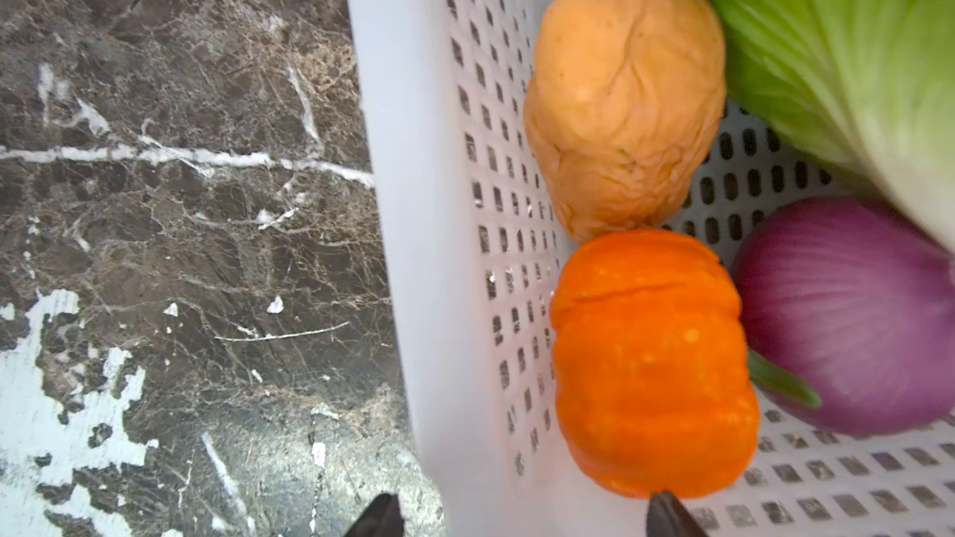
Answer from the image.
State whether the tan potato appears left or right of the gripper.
right
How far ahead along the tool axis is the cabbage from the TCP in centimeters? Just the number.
4.3
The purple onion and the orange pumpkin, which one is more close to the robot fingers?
orange pumpkin
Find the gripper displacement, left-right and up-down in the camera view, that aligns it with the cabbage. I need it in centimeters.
9.6 to the right and 8.5 up
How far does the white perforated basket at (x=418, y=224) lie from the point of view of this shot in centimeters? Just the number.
8.7
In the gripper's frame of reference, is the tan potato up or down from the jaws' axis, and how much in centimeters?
7.6 up
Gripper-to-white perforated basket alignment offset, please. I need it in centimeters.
2.0 to the left and 5.7 up
